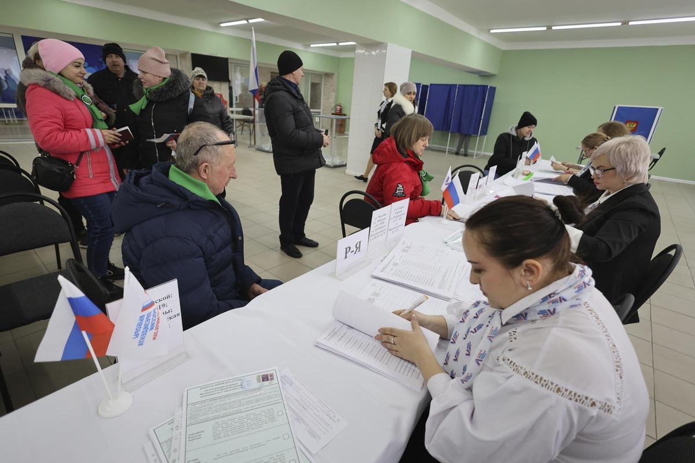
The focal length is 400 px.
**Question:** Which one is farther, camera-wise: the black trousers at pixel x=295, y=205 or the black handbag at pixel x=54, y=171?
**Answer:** The black trousers is further.

